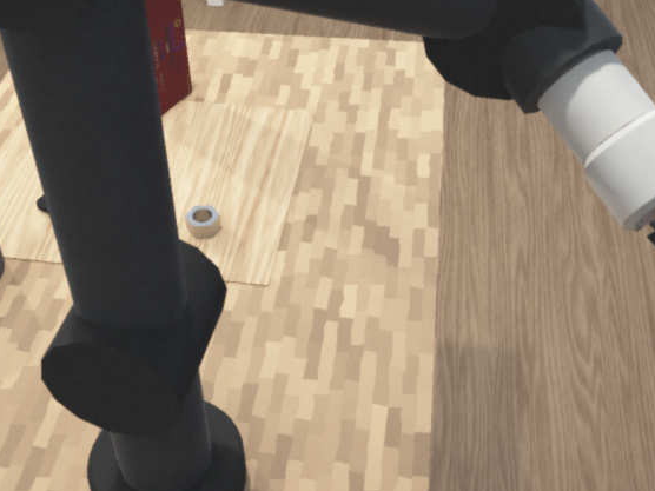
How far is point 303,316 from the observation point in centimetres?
88.3

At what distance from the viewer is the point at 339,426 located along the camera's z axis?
792 mm

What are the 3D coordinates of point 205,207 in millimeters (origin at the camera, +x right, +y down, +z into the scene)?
(-129, -40, 968)

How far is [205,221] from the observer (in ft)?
3.12

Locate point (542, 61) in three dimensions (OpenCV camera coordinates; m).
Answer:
(0.126, -0.108, 0.542)

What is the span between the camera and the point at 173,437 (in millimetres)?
657

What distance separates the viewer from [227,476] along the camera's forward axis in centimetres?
71.6

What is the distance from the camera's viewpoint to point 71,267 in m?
0.54

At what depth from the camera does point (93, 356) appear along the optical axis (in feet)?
1.85

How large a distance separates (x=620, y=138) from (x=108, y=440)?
1.515 feet

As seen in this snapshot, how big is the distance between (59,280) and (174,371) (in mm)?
386

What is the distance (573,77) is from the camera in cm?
54.3

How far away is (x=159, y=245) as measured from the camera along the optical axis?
1.766 feet

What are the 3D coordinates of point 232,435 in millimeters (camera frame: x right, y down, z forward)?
(-77, 154, 744)
